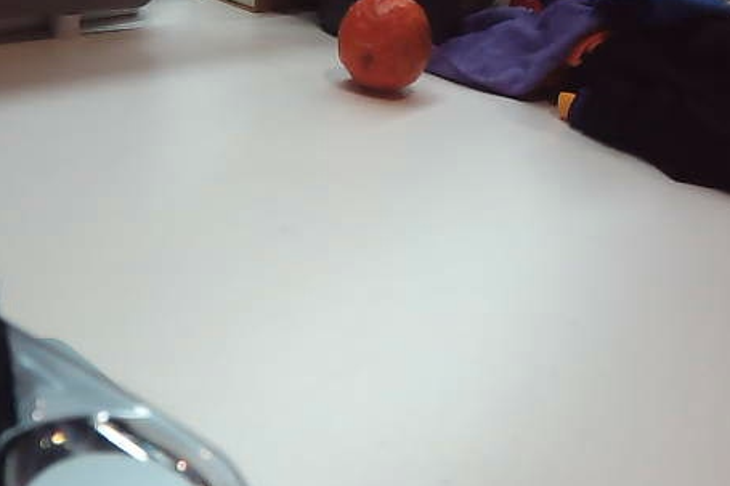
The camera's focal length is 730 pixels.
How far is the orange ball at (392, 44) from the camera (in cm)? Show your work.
Real size ≈ 7.6 cm
Opposite edges: (337, 44), (430, 44)
Apparent size = 430 - 337 = 93 px
Depth = focal length * real size / apparent size = 730 * 7.6 / 93 = 59.7 cm
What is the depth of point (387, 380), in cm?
29.6
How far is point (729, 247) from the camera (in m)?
0.458
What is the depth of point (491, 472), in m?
0.261
